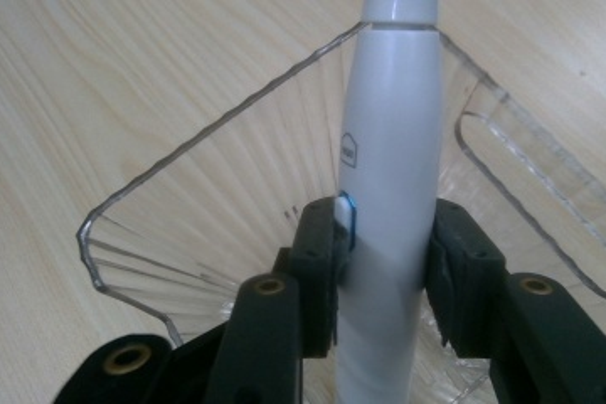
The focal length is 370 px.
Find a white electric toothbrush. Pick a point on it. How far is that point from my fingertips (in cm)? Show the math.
Where the fingertips would meet: pixel (375, 223), depth ~ 11.2 cm
White electric toothbrush: pixel (393, 123), depth ~ 7.7 cm
Forward = object depth - fingertip depth = 7.7 - 11.2 = -3.5 cm
Right of the fingertips ~ 0.1 cm
Down from the fingertips ~ -2.3 cm
Distance = sqrt(forward**2 + right**2 + down**2) = sqrt((-3.5)**2 + 0.1**2 + (-2.3)**2) = 4.2 cm
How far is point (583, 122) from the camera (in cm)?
20.0
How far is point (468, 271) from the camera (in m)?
0.072
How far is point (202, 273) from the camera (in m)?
0.179
